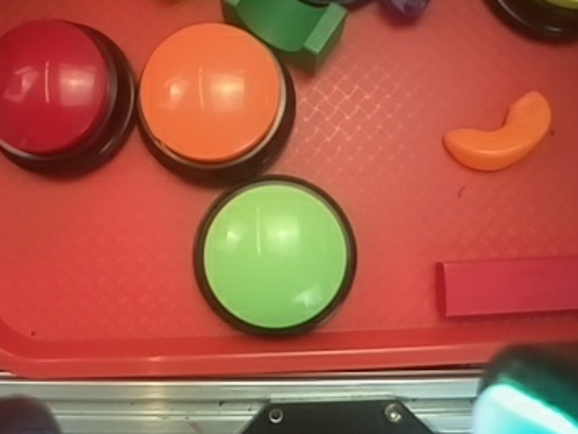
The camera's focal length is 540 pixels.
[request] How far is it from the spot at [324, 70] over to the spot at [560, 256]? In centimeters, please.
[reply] Approx. 16.7 centimeters.
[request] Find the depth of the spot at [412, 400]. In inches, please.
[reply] Approx. 11.2 inches.
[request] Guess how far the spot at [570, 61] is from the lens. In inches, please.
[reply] Approx. 12.4 inches.
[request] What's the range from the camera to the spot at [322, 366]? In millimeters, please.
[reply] Approx. 282 millimeters.
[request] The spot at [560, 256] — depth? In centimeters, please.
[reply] Approx. 29.4 centimeters.
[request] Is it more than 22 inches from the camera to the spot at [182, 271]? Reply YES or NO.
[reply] NO.
